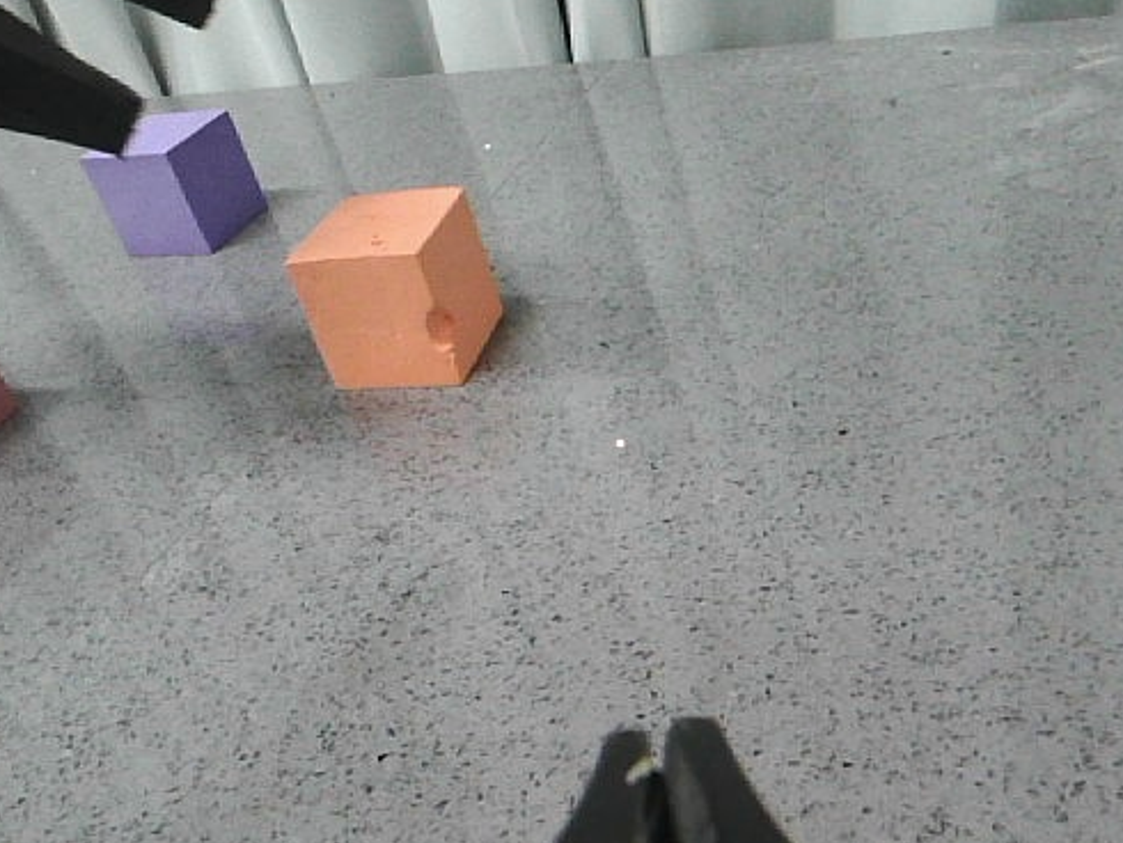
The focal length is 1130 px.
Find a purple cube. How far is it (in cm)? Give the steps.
Location: (184, 191)
Endpoints: (114, 216), (243, 152)
Size in the image = √((243 − 114)² + (216 − 152)²) = 144 px
Physical size ≈ 8.2 cm
Distance from the camera = focal length × physical size / size in the image = 1130 × 8.2 / 144 = 64.3 cm
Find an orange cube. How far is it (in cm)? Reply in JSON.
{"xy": [393, 276], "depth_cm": 44.9}
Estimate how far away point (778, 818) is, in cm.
28.3
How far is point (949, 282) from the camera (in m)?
0.467
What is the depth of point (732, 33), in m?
0.749
